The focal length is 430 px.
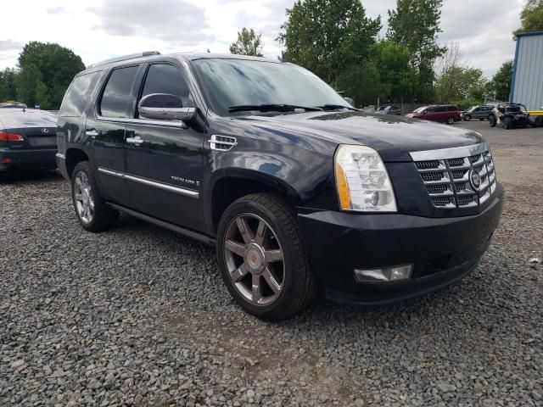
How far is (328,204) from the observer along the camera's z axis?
7.61 feet

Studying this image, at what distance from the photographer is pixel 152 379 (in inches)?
87.4

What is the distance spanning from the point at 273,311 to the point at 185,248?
69.1 inches

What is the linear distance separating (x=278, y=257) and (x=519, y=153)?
1270 centimetres

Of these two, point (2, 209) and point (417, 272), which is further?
point (2, 209)

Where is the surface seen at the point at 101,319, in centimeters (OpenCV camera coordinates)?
(-112, 76, 283)

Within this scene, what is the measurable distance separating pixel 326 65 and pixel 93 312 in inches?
1623

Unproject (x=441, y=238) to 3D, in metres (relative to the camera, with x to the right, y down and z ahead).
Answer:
(0.92, 0.19, 2.32)

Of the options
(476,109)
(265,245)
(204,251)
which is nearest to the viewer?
(265,245)

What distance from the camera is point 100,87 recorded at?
4.47 meters

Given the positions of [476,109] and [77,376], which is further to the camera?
[476,109]

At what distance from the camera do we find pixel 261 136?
2.66 meters

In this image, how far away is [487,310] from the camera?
2.91 m

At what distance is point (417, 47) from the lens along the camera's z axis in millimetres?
63719

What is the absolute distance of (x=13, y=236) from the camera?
4727 millimetres

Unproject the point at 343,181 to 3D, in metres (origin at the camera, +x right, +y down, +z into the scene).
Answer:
(0.38, -0.12, 2.29)

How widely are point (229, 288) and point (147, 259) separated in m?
1.26

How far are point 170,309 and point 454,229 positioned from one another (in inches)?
74.7

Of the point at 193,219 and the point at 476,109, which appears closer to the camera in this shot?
the point at 193,219

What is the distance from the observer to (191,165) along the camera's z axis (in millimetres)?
3145

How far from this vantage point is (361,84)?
1832 inches

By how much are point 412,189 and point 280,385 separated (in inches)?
48.4

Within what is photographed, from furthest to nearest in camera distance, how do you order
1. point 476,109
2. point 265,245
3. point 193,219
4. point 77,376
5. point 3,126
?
point 476,109 > point 3,126 > point 193,219 > point 265,245 > point 77,376
